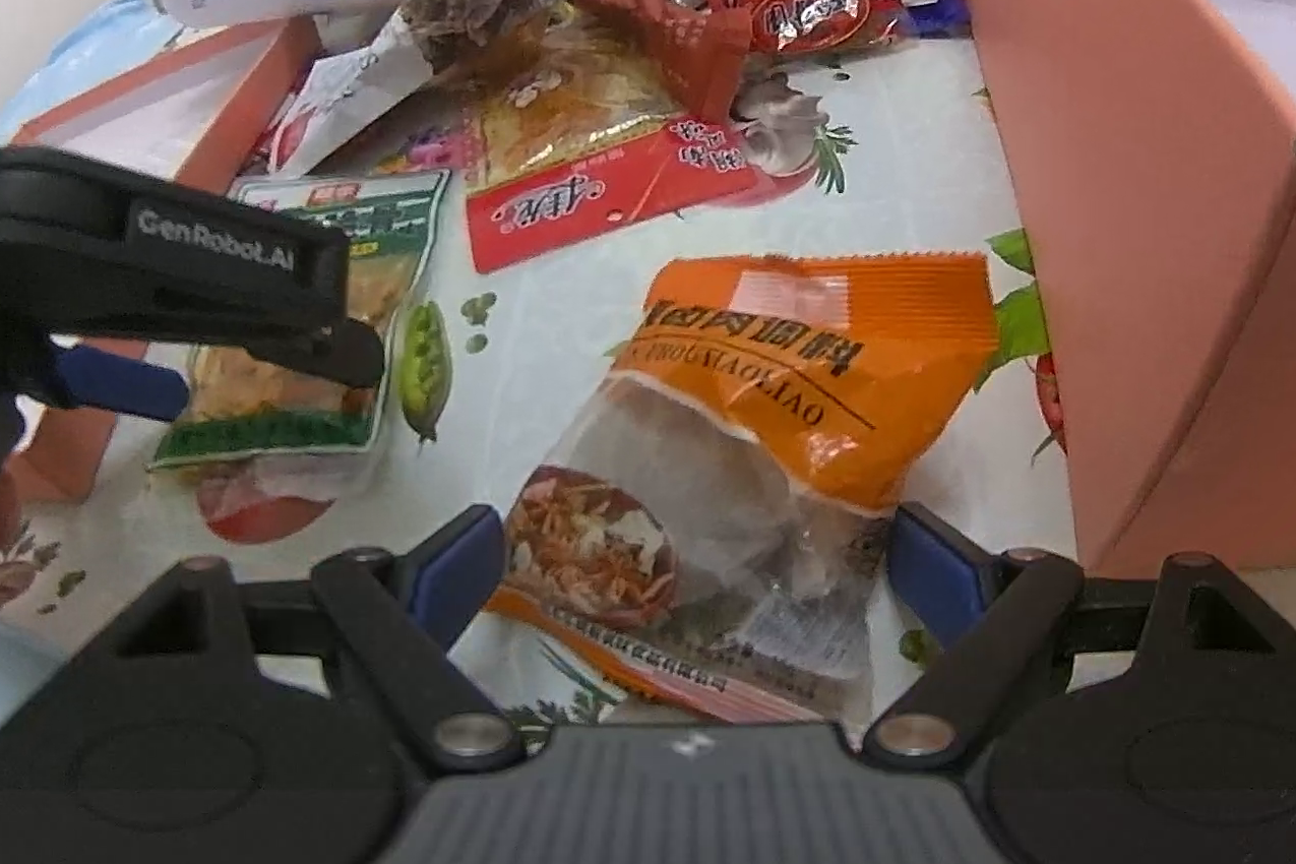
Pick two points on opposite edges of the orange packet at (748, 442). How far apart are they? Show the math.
Physical size ~ 8.8 cm
Edges: (660, 698), (811, 261)
Size in the image = sqrt((811 - 660)**2 + (698 - 261)**2) = 462 px
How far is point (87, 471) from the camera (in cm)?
20.7
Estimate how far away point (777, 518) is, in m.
0.126
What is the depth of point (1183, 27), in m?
0.089
